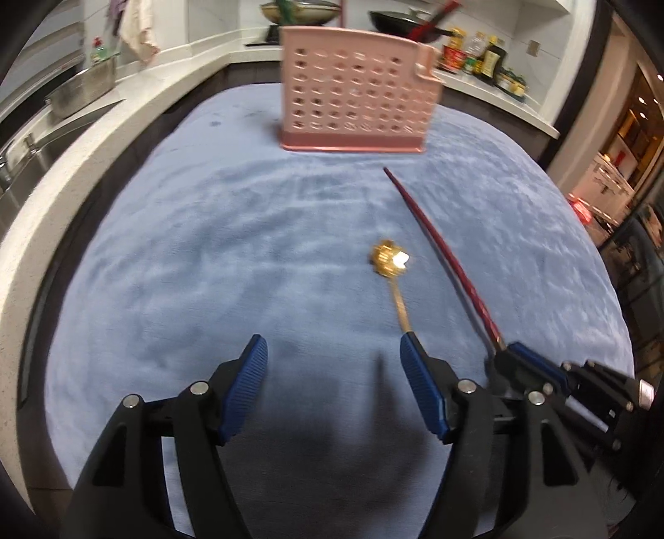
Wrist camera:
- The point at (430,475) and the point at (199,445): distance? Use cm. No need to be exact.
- 14 centimetres
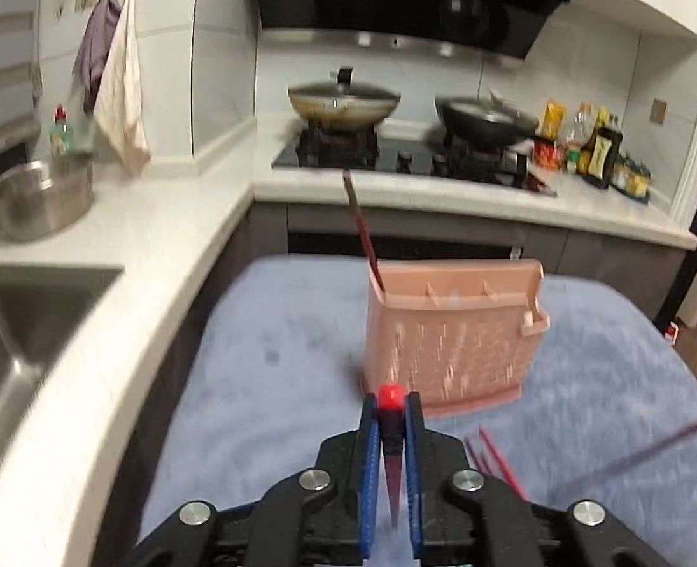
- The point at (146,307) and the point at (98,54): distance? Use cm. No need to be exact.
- 64 centimetres
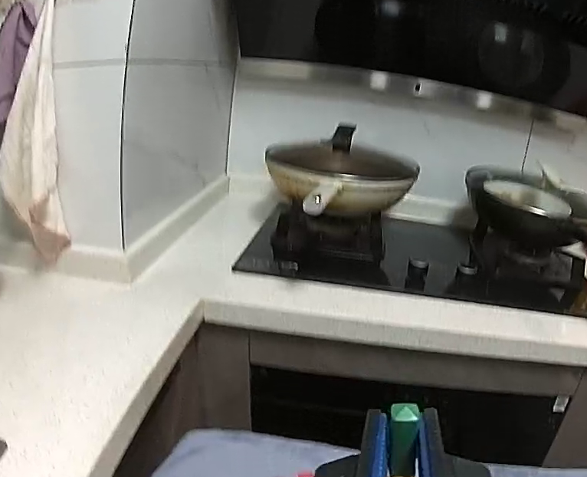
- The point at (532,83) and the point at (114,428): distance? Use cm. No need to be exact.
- 110 centimetres
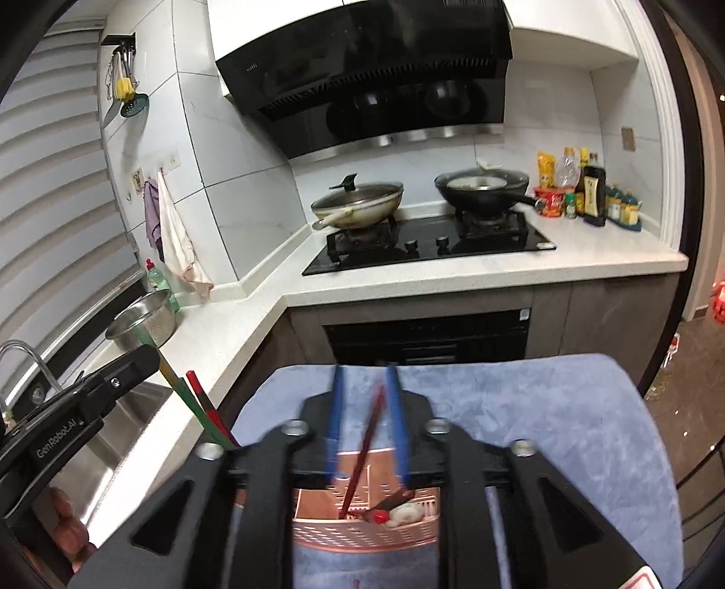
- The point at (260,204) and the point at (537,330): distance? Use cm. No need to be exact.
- 100 centimetres
